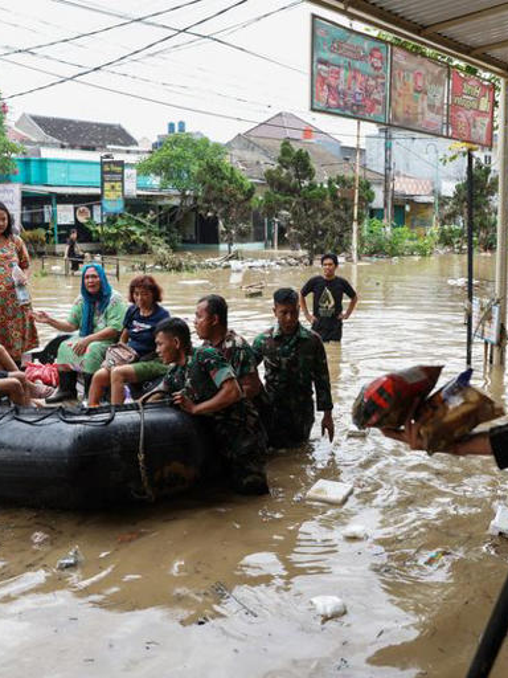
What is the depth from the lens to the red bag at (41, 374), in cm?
755.1
